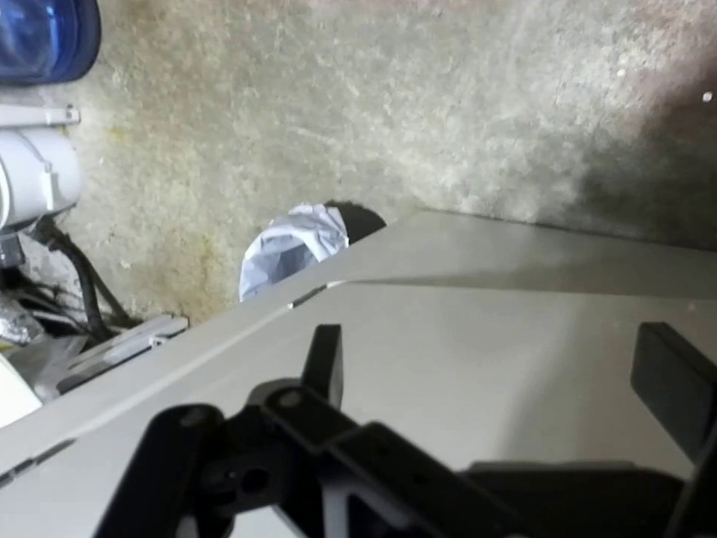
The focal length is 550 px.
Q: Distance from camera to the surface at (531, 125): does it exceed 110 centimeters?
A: no
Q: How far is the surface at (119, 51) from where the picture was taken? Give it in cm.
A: 112.2 centimeters
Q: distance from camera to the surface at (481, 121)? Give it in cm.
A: 87.7 centimeters
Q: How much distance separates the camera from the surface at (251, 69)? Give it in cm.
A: 101.5 centimeters
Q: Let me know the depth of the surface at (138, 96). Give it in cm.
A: 113.2 centimeters
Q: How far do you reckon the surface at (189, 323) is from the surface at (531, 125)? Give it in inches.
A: 32.0 inches
